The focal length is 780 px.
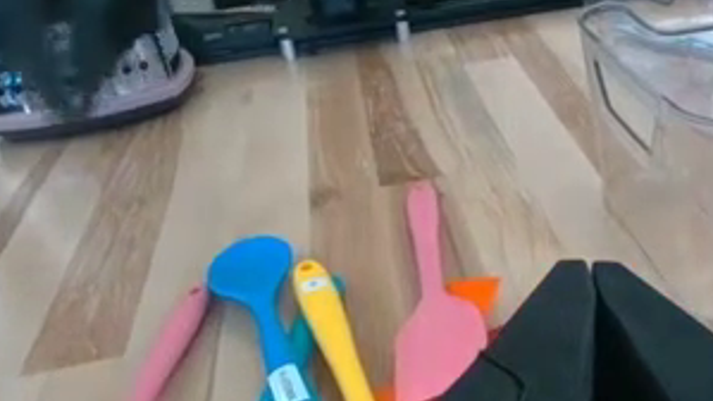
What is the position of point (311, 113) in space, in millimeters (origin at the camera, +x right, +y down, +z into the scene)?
(-32, -67, 614)

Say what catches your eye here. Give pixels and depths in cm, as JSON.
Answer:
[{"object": "blue plastic spoon", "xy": [263, 313], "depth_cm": 37.1}, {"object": "pink plastic spatula", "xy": [430, 323], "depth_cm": 33.0}]

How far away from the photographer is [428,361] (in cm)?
30.7

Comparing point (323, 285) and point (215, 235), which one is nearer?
point (323, 285)

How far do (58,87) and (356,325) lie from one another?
0.176 metres

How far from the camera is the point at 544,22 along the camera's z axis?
71.4 centimetres

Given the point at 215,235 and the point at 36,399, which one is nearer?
the point at 36,399

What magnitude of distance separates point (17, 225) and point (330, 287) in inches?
10.01

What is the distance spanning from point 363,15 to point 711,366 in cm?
70.6

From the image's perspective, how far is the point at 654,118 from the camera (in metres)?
0.312

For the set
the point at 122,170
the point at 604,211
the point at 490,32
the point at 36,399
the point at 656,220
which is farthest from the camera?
the point at 490,32

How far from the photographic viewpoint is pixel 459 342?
1.011 feet

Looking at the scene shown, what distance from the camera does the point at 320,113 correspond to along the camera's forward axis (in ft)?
2.006

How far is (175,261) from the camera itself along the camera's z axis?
0.461 meters

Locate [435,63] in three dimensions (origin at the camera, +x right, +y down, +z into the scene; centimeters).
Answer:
(6.9, -11.9, 66.8)

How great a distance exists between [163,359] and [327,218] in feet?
0.440

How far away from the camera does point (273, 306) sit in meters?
0.373

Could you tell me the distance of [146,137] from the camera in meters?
0.622
